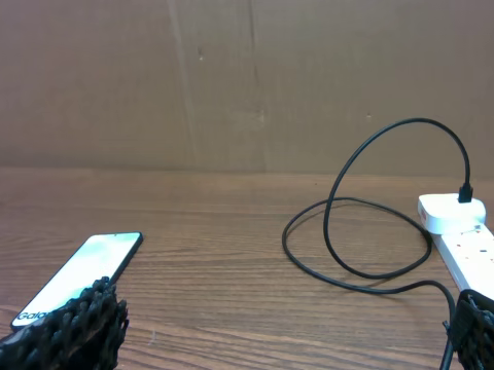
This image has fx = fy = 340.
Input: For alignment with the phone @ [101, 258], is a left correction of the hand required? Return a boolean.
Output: true
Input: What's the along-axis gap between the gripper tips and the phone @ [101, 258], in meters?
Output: approximately 0.263 meters
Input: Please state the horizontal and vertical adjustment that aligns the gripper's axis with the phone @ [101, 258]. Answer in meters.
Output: left by 0.241 meters and down by 0.185 meters
